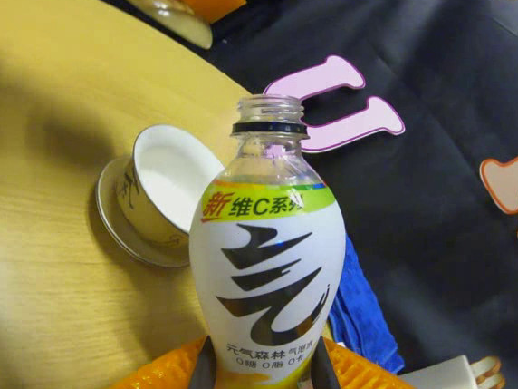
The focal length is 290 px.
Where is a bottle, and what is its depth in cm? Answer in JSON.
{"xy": [265, 237], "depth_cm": 8.7}
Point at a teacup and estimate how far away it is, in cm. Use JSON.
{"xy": [173, 164], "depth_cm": 19.7}
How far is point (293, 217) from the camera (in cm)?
8.9
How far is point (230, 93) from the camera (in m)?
0.590
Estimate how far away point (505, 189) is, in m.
0.419
